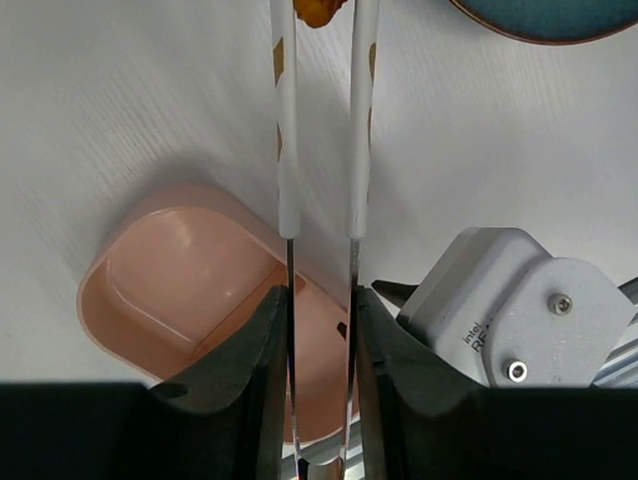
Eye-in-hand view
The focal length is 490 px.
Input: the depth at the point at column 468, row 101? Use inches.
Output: I'd estimate 11.3in.
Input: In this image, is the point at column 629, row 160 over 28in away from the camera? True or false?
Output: False
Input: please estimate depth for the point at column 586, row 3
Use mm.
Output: 251mm.
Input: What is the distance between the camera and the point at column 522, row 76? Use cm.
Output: Its depth is about 28.6cm.
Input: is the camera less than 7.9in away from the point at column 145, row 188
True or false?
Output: False
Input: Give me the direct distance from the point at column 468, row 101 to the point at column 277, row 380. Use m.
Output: About 0.242m.
